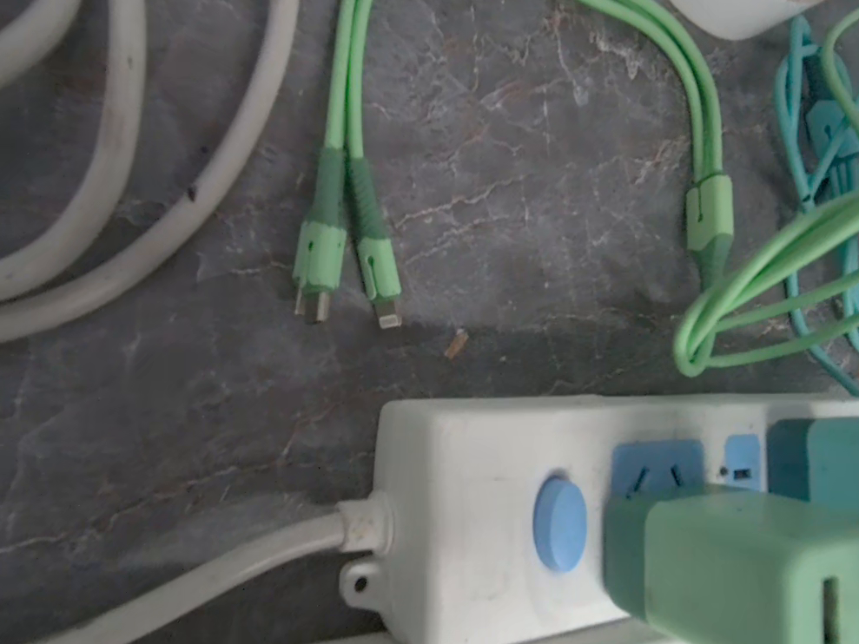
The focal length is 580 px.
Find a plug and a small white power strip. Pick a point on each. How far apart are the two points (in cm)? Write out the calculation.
Plug: at (319, 259), depth ~ 12.4 cm
Small white power strip: at (464, 588), depth ~ 12.4 cm
Gap across the image ~ 7.3 cm
Depth gap = 12.4 - 12.4 = 0.0 cm
Straight-line distance = sqrt(gap across the image**2 + depth gap**2) = sqrt(7.3**2 + 0.0**2) = 7.3 cm
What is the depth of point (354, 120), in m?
0.14
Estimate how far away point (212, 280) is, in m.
0.13
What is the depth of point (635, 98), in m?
0.19
